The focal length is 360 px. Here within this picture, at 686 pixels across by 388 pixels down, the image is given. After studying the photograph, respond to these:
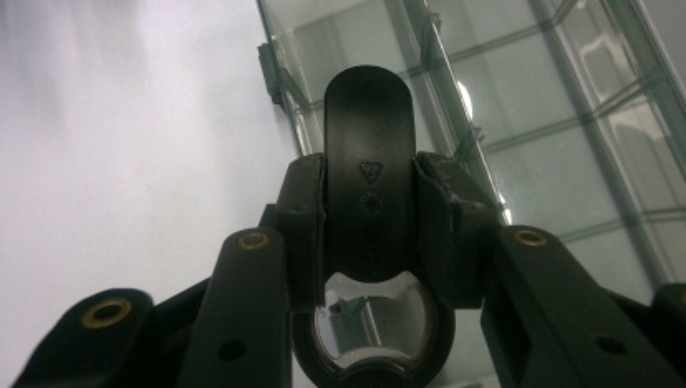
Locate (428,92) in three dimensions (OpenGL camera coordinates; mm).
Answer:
(42, 50, -176)

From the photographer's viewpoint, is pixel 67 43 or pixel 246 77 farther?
pixel 67 43

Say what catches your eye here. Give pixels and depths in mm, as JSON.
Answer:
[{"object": "black opener", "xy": [367, 171], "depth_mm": 93}]

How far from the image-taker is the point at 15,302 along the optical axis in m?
0.203

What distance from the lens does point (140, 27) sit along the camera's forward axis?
0.214 meters

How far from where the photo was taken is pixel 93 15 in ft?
0.728

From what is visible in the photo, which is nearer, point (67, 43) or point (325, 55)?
point (325, 55)

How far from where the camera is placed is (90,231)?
20.0cm

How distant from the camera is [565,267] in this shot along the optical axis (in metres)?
0.063

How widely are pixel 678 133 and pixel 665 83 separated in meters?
0.022

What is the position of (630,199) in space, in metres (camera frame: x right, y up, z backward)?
(0.125, -0.003, -0.155)

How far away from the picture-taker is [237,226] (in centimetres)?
18.5

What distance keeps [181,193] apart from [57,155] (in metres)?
0.086

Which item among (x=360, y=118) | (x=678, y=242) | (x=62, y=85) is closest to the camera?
(x=360, y=118)

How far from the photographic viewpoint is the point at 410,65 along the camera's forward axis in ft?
0.588

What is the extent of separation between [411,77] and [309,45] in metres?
0.058

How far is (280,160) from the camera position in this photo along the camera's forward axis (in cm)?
18.6

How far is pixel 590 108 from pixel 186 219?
205 millimetres
